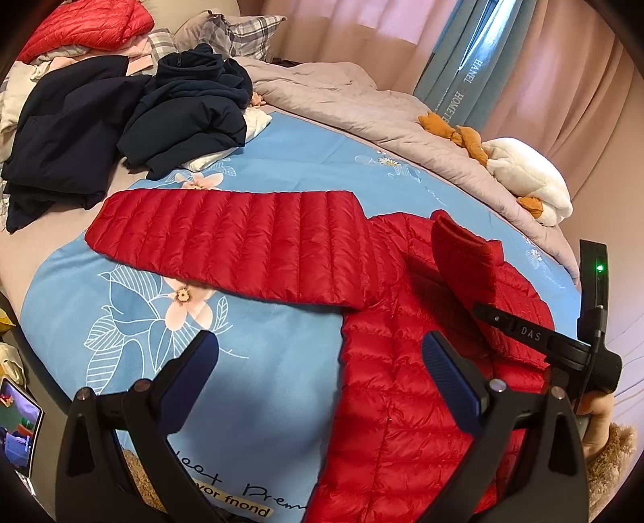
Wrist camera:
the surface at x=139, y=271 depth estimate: 23 cm
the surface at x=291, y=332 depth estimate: 25 cm
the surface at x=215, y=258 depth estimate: 25 cm
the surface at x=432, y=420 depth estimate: 20 cm
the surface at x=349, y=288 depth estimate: 26 cm
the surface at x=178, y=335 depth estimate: 21 cm
